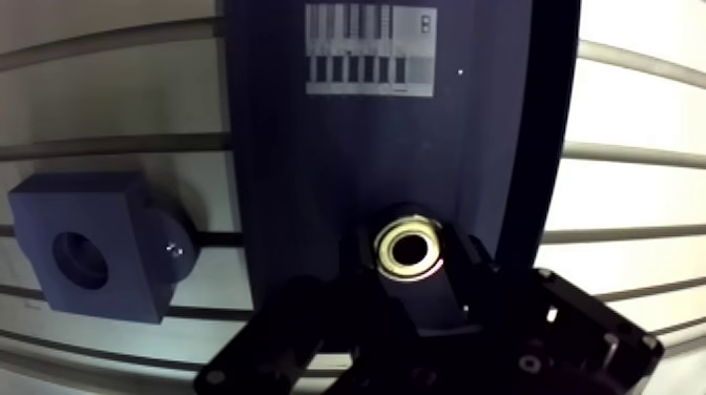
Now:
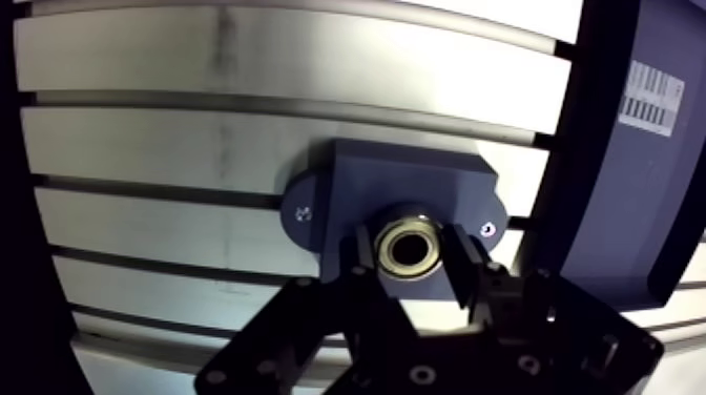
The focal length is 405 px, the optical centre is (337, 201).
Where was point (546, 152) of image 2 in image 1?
[223, 154]
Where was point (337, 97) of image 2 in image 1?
[23, 140]
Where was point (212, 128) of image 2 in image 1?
out of view
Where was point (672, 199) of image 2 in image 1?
[482, 187]
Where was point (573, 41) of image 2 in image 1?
[210, 14]
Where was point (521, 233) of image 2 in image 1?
[234, 250]
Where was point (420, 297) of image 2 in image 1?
[123, 317]
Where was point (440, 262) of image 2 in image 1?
moved
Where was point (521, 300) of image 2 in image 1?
on the gripper
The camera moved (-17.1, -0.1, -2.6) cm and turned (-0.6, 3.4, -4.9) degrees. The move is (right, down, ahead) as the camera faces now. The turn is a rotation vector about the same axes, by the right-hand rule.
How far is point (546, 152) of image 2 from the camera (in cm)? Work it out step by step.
In image 1: (223, 154)
Lens distortion: too large to triangulate
Depth by eye ≈ 19.3 cm
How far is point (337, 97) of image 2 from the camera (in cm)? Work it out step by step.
In image 1: (23, 140)
Lens distortion: too large to triangulate
Depth by eye ≈ 17.8 cm
